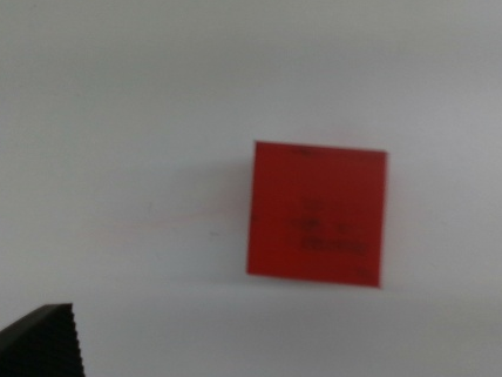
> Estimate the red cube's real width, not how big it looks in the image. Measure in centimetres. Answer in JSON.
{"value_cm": 4.9}
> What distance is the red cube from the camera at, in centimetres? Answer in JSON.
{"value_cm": 19.6}
